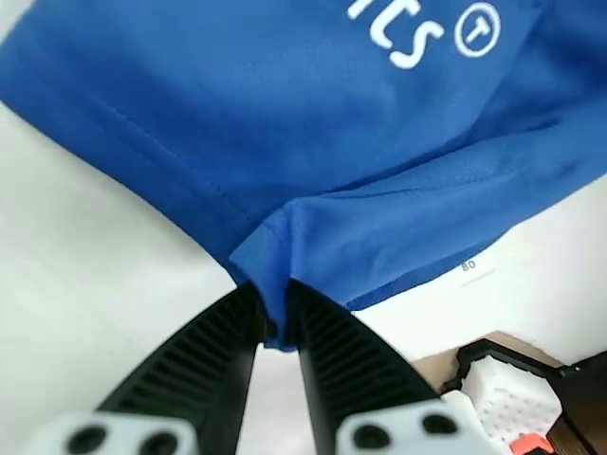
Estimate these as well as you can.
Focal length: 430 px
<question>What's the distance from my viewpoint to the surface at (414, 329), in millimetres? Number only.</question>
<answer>201</answer>
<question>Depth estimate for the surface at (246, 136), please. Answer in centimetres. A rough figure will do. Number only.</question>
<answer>13</answer>
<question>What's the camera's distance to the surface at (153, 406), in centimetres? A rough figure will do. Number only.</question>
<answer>8</answer>
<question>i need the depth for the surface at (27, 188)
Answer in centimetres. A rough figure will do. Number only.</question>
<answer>14</answer>
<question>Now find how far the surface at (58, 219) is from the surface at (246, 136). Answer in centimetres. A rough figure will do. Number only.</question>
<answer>7</answer>
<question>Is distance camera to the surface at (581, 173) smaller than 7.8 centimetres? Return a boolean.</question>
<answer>false</answer>
